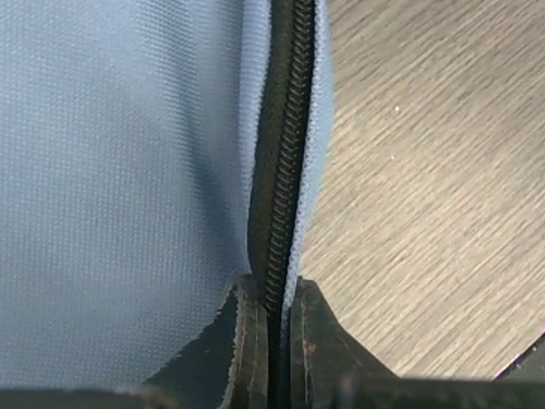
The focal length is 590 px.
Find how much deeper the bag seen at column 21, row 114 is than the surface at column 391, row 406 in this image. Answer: 0.146 m
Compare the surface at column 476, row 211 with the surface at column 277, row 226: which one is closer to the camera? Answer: the surface at column 277, row 226
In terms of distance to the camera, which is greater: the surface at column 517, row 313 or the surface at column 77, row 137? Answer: the surface at column 517, row 313
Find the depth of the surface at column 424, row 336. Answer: 0.220 m
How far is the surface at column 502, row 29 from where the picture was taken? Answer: 0.228 m
